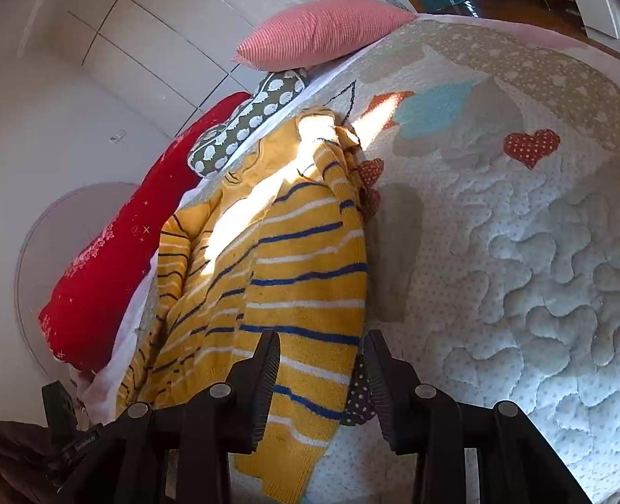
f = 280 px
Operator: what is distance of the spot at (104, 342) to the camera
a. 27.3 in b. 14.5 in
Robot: a
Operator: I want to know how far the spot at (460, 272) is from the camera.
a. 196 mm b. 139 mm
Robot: b
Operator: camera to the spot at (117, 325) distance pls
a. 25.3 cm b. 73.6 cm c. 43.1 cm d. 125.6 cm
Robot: b
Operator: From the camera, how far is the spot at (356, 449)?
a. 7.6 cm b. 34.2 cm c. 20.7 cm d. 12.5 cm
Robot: d
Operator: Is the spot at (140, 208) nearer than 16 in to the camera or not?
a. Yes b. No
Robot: b
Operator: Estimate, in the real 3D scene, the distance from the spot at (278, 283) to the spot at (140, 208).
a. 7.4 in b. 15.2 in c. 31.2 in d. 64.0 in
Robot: c
